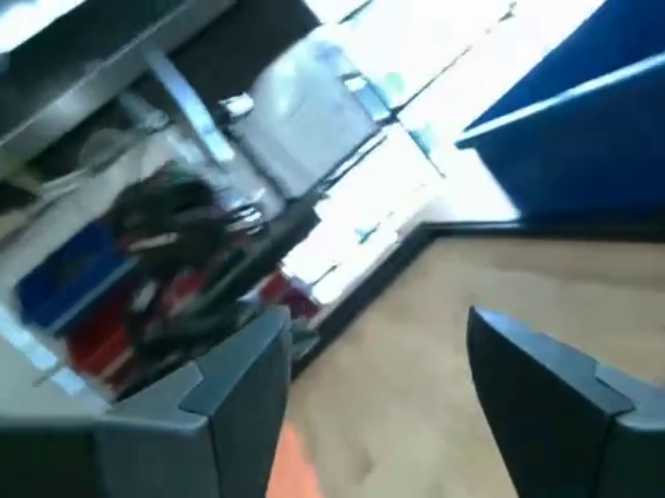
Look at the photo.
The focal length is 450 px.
Could you work out the distance between point (68, 107) and point (445, 104)? [m] Format: JSON
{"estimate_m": 2.8}
depth from camera for point (81, 345)
[m] Format: JSON
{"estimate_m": 2.2}
please estimate depth for point (331, 169)
[m] Format: JSON
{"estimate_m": 3.6}
distance camera point (330, 78)
[m] Format: JSON
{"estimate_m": 3.6}
Point (564, 397) is it farther from camera than point (68, 107)? Format: JSON
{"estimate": false}
Which is at a greater distance from the camera, point (445, 104) or point (439, 356)? Format: JSON
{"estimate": "point (445, 104)"}
If you stretched a string from point (331, 169) straight to point (439, 356), how long would it be? [m] Format: JSON
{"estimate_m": 3.2}
